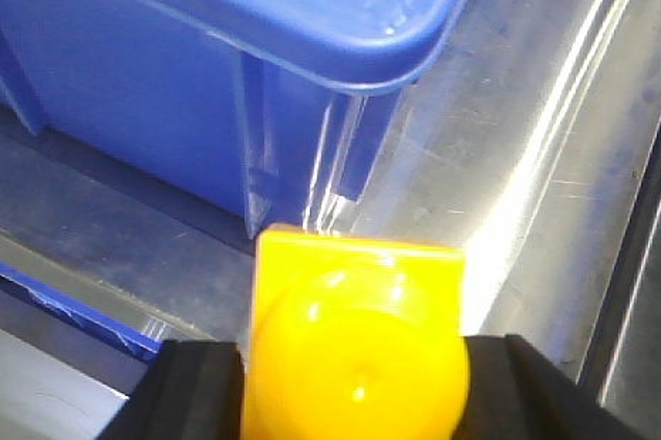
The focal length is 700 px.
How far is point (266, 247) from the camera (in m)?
0.109
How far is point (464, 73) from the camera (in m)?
0.347
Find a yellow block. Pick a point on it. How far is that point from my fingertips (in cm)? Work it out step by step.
Where the fingertips would meet: at (348, 383), depth ≈ 12.0 cm
Yellow block: at (356, 396), depth ≈ 9.9 cm
Ahead = object depth - fingertip depth = 9.9 - 12.0 = -2.1 cm
Right of the fingertips ≈ 0.1 cm
Down from the fingertips ≈ -0.3 cm
Distance = √(ahead² + right² + down²) = √((-2.1)² + 0.1² + (-0.3)²) = 2.1 cm
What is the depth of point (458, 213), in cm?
31.2
